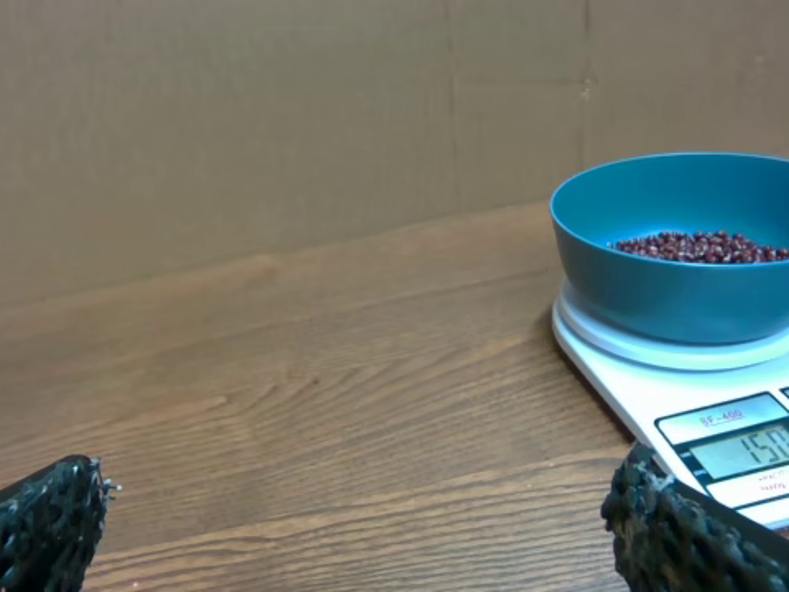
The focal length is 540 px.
Compared with the fingertips, the white scale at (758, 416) sits off to the side by 20.7 centimeters right.
To reach the bowl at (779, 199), the hand has to go right.
Measured along the approach axis, the fingertips are short of the bowl by 26.9 centimeters.
